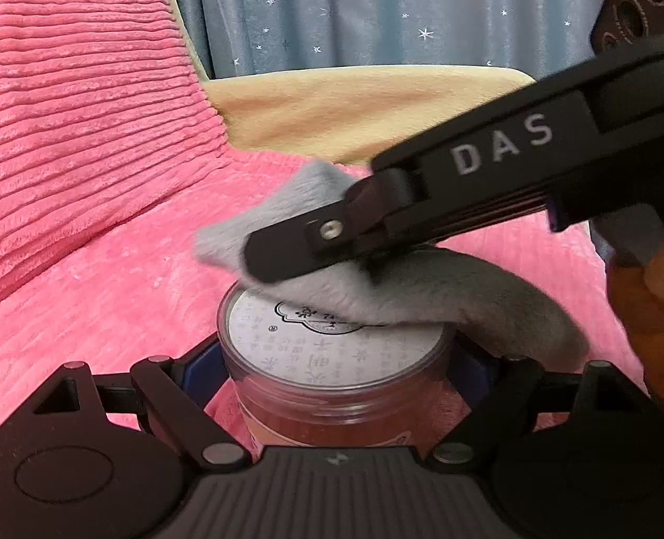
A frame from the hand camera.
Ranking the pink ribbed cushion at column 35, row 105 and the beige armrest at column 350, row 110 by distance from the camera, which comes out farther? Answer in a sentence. Of the pink ribbed cushion at column 35, row 105 and the beige armrest at column 350, row 110, the more remote from the camera is the beige armrest.
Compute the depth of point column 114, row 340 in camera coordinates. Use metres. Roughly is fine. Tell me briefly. Point column 114, row 340 sits 0.24 metres from the camera.
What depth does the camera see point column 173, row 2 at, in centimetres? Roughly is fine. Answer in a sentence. The camera is separated from point column 173, row 2 by 52 centimetres.
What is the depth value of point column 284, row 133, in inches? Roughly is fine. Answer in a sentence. The z-distance from the camera to point column 284, row 133 is 23 inches.
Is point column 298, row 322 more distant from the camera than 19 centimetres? nope
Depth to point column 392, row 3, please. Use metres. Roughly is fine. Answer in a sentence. Measured from the camera, point column 392, row 3 is 0.63 metres away.
